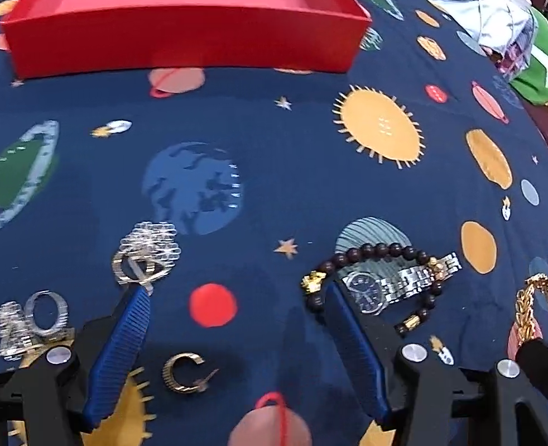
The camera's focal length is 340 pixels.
how far is it the red tray at (178, 47) to the silver brooch at (145, 260)
Use m.
Answer: Around 0.133 metres
What is the distance between point (99, 411) and point (338, 247), measured point to point in m?
Answer: Around 0.134 metres
Which one is deeper in the image, the red tray at (178, 47) or the silver brooch at (145, 260)?
Answer: The red tray
What's nearer the camera in this picture, point (263, 241) or point (490, 254)?
Answer: Point (263, 241)
Can you tell me which is farther away, point (386, 143) or point (274, 303)?
Answer: Point (386, 143)
Tell me the distance between the camera and point (307, 422). Use m.
Answer: Around 0.131 metres
what is distance between point (386, 143) and point (490, 254)
Use m.
Answer: Around 0.103 metres
